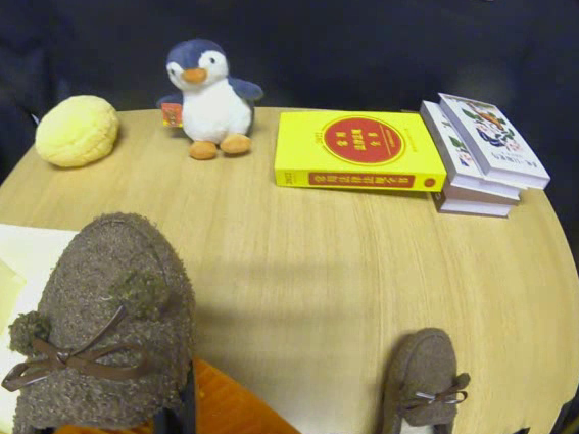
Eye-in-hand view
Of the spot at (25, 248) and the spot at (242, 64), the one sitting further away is the spot at (242, 64).
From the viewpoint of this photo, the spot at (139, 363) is 9.2cm away.
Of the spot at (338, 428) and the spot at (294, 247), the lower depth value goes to the spot at (338, 428).
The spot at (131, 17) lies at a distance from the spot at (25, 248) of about 68.1cm.
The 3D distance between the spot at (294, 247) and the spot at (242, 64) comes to 52.4cm.
